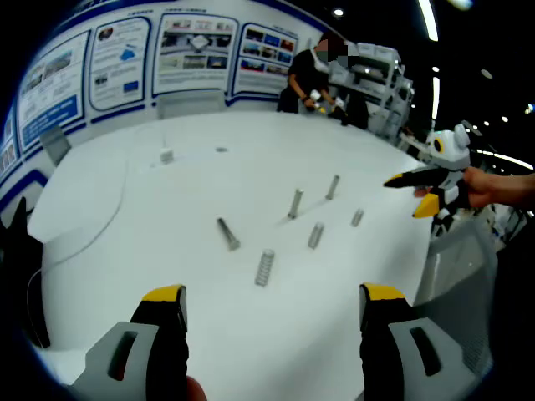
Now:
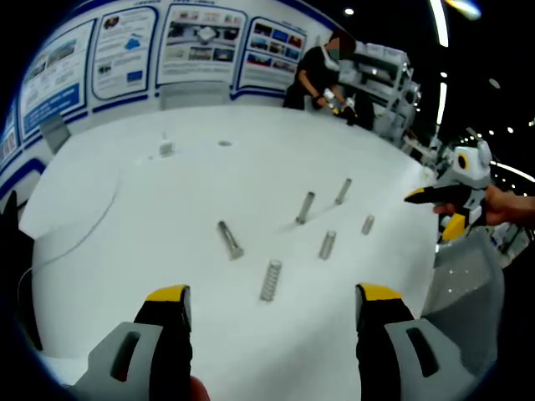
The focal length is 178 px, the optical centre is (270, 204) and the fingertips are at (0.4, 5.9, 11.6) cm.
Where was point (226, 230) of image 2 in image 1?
[224, 225]
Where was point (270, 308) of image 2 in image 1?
[264, 292]
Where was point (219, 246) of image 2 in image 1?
[218, 239]
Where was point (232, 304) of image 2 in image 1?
[230, 289]
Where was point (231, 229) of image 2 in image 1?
[228, 225]
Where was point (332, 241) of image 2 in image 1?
[320, 232]
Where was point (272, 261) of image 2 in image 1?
[266, 251]
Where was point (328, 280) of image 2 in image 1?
[318, 266]
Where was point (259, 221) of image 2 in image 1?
[254, 217]
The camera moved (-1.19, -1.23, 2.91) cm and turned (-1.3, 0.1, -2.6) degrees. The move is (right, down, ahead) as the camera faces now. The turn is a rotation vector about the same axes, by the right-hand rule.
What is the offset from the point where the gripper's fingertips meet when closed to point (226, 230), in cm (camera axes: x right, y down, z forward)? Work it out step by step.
Match in image 1: (224, 225)
Lens distortion: small
Corrected for the turn = (224, 225) rotated by (1.3, -0.1, 2.6) degrees = (223, 219)
Parallax in y = 219 − 230 = -11 px
Pixels from centre = 219 − 204 = 15 px
Depth = (focal length × move down − pixels from centre × move ahead) / parallax = (178 × (-1.23) − 15 × 2.91) / (-11) = (-218.94 − 43.65) / (-11) = -262.59 / (-11) = 23.9 cm
Right of the camera = (x − centre x) × depth / focal length = (226 − 270) × 23.9 / 178 = -5.9 cm
Down from the camera = (y − centre y) × depth / focal length = (230 − 204) × 23.9 / 178 = 3.5 cm
Offset = (right, down, depth) − fingertips = (-5.9, 3.5, 23.9) − (0.4, 5.9, 11.6) = (-6.3, -2.4, 12.3) cm
Between the fingers? no
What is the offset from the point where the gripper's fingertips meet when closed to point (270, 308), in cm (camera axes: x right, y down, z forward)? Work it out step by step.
Match in image 1: (264, 292)
Lens distortion: too large to triangulate
Estimated depth ≈ 17.2 cm
Right of the camera ≈ 0.0 cm
Down from the camera ≈ 11.5 cm
Offset = (right, down, depth) − fingertips = (0.0, 11.5, 17.2) − (0.4, 5.9, 11.6) = (-0.4, 5.6, 5.6) cm
Between the fingers? no
